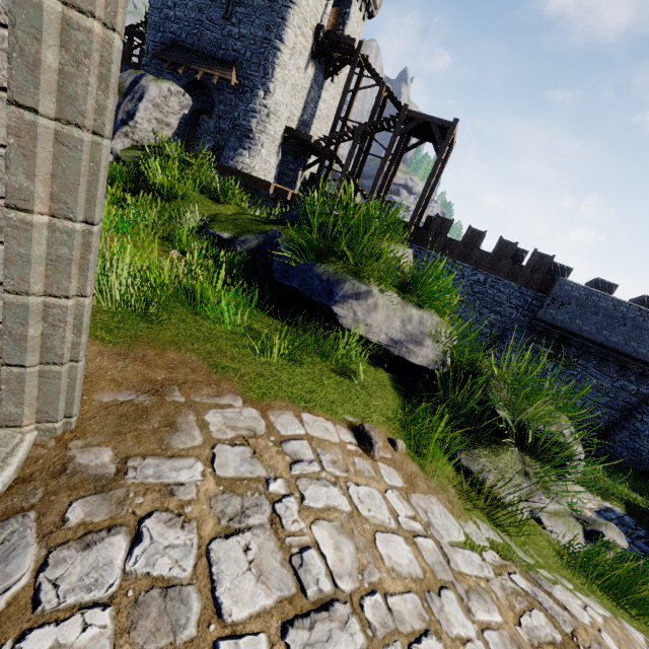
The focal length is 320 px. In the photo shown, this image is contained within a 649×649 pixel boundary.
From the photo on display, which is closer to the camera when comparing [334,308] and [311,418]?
[311,418]

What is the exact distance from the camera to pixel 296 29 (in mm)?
18141

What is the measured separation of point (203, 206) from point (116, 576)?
27.4 feet

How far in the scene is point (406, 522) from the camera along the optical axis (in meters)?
2.30

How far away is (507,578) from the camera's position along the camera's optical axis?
2391 mm

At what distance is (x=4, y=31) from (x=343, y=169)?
21.9m

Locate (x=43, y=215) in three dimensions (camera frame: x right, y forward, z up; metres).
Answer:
(-1.12, 1.30, 0.44)

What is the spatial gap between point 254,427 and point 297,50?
23.4 m

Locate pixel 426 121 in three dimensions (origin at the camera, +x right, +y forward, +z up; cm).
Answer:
(580, 1845, 1156)

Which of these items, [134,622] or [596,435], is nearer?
[134,622]

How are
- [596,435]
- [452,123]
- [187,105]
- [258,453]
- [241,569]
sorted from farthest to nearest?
1. [596,435]
2. [452,123]
3. [187,105]
4. [258,453]
5. [241,569]

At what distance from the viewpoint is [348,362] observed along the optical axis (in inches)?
161

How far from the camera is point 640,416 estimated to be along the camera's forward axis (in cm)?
1833

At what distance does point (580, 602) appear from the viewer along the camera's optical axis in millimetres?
2551

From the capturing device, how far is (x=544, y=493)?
381 cm

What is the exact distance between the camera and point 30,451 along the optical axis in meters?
1.66

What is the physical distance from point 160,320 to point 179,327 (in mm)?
188

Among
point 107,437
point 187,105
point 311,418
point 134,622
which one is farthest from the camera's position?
point 187,105

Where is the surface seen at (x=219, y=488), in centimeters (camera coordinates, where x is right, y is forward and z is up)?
(-57, 177, -89)

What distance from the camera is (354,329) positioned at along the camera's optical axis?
417 cm

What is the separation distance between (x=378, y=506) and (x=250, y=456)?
3.18 feet

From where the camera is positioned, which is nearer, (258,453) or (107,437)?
(107,437)

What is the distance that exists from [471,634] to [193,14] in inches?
1094
